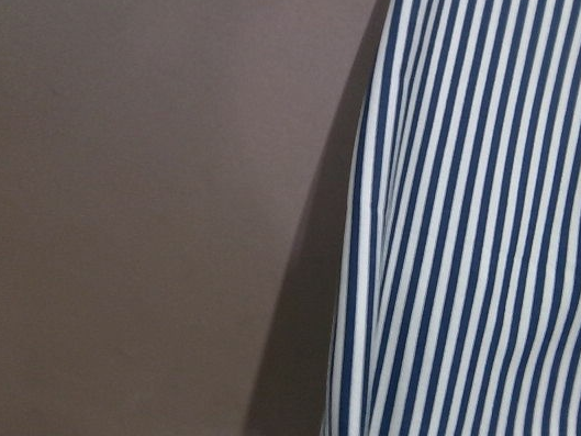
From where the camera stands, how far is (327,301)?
0.19 m

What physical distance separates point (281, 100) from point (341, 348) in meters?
0.09

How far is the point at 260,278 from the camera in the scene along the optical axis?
18.8 cm

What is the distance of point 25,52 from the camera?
0.626ft

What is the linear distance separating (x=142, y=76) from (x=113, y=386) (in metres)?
0.11

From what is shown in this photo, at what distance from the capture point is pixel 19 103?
0.19m

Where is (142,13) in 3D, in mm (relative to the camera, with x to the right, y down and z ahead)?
(-54, -75, 192)

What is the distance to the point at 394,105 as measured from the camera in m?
0.17

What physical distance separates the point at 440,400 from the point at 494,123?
0.336 ft

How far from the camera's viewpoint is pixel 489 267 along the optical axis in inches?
7.20

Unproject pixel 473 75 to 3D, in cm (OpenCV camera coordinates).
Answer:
(6.7, -5.2, 18.5)

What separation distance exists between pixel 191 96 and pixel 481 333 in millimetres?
136

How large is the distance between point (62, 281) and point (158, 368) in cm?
4.7

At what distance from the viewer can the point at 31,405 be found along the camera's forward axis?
18.6 centimetres

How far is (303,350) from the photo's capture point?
0.19 m

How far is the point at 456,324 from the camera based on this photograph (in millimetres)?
180

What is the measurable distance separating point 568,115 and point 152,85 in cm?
15.6

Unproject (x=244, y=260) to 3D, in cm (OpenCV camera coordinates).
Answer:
(-1.7, 1.6, 18.8)
